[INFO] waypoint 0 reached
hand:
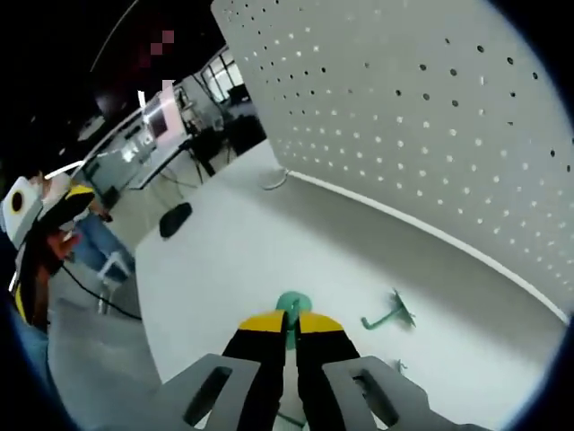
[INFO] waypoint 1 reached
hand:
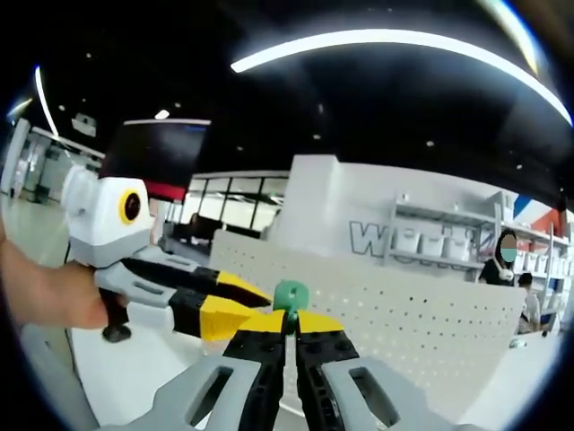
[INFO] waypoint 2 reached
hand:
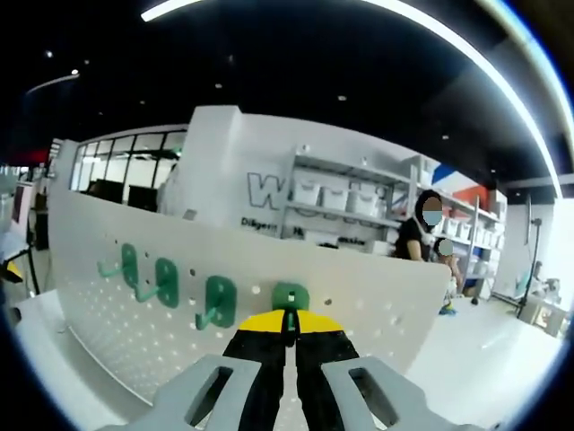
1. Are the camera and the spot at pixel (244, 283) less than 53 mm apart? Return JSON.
{"answer": false}
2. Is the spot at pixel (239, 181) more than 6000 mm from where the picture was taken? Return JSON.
{"answer": false}
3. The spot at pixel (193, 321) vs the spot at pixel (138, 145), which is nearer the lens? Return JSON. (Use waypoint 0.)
{"answer": "spot at pixel (193, 321)"}
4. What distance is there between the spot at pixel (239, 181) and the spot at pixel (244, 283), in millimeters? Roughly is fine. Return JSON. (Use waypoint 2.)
{"answer_mm": 2574}
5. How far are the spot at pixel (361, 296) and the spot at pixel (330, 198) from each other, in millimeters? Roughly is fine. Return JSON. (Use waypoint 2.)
{"answer_mm": 1932}
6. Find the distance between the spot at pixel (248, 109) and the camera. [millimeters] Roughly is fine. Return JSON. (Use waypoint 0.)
{"answer_mm": 2073}
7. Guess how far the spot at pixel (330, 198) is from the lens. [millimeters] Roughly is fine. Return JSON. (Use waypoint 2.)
{"answer_mm": 1995}
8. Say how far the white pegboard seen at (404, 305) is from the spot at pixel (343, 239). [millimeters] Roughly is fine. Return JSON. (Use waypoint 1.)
{"answer_mm": 2533}
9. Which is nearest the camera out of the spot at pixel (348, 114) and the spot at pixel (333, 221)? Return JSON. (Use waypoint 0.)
{"answer": "spot at pixel (348, 114)"}
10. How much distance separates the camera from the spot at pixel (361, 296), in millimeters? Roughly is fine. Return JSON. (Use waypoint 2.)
{"answer_mm": 125}
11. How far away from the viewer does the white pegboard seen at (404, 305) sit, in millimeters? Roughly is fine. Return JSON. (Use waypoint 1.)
{"answer_mm": 235}
